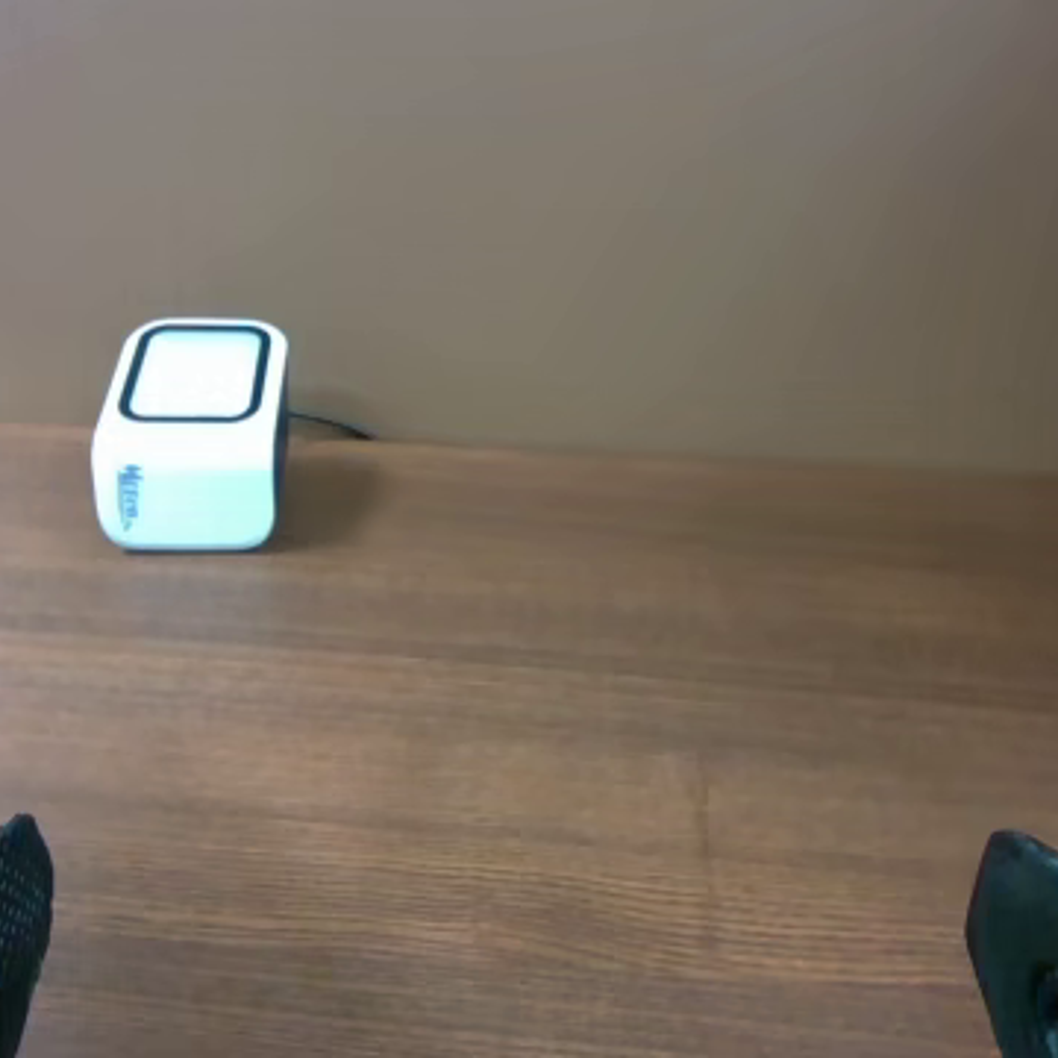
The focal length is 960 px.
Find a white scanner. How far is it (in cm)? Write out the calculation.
Position in the image: (189, 427)
Opposite edges: (95, 433), (286, 433)
Size in pixels = 286 - 95 = 191 px
True size ≈ 9.4 cm
Distance from the camera = focal length · true size / size in pixels = 960 · 9.4 / 191 = 47.2 cm
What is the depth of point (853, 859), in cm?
32.9
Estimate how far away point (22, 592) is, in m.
0.46
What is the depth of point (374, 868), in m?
0.32
